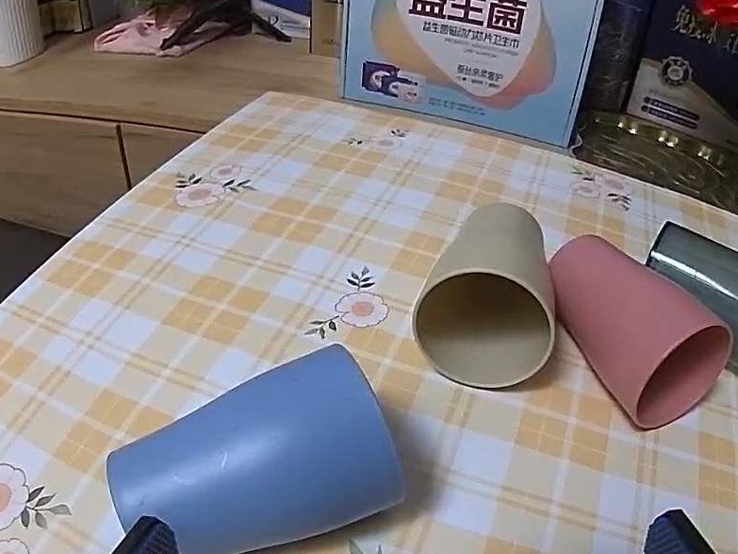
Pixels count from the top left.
Input: Please compare the pink cup at (655,347) and the blue cup at (294,454) and say which is nearer to the camera. Tell me briefly.
Output: Pretty sure it's the blue cup.
Input: Looking at the picture, what's the actual width of the blue cup at (294,454)? No need to be exact. Tell me briefly.
Output: Approximately 6cm.
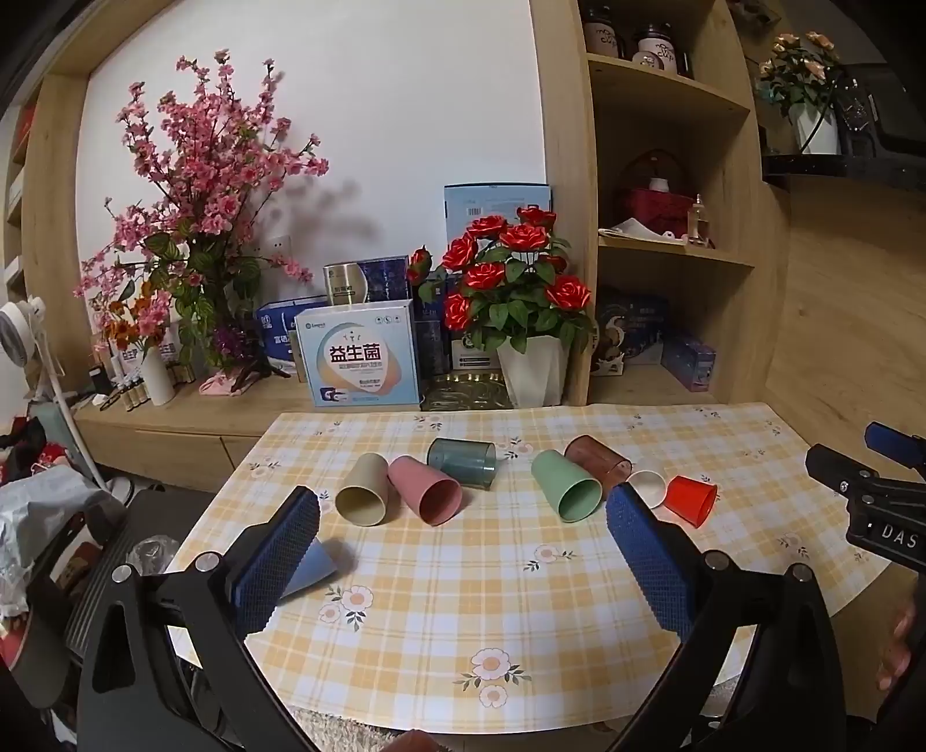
Input: Please compare the red cup at (689,497) and the blue box at (358,351) and say which is nearer to the camera. Tell me briefly.
Output: Pretty sure it's the red cup.
